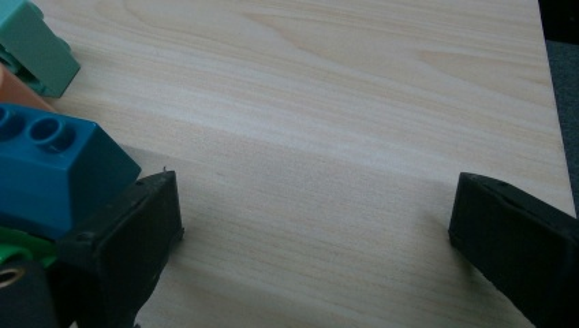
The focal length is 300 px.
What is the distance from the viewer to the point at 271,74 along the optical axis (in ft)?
0.43

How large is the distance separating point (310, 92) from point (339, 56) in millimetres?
25

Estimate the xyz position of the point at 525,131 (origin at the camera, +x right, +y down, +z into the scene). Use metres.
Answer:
(0.094, -0.013, 0.117)

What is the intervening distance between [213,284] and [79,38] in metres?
0.14

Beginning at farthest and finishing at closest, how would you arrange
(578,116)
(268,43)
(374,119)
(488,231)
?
(578,116), (268,43), (374,119), (488,231)

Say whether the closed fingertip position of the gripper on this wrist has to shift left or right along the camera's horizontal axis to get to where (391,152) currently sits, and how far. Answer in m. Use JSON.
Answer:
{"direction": "right", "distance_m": 0.030}

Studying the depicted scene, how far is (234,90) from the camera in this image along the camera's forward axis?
128 mm

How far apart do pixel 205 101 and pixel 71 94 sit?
0.06 m

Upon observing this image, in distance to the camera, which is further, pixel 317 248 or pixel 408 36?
pixel 408 36

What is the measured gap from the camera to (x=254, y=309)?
89mm

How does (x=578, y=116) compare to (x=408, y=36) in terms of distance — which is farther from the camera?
(x=578, y=116)

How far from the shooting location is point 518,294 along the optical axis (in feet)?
0.21

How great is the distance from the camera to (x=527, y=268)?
0.206ft

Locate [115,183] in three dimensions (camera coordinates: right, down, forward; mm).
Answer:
(-51, 6, 86)

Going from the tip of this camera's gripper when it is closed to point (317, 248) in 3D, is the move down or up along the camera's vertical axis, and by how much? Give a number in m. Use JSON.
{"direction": "down", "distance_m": 0.021}

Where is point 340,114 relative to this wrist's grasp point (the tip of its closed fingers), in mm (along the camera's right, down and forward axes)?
(12, -27, 9)

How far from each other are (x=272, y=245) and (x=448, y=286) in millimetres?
57

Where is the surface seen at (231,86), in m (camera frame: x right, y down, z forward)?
(-0.025, -0.033, 0.129)

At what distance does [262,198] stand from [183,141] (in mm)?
40

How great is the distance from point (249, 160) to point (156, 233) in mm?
47

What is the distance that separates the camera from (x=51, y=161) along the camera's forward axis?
0.254 ft

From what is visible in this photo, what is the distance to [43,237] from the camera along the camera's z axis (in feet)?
0.28

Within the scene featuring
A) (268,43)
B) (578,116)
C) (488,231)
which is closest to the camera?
(488,231)

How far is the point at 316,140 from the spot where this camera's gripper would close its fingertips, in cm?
1.6

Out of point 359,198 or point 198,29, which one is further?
point 198,29

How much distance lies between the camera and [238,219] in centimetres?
10.2

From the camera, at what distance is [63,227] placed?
0.271ft
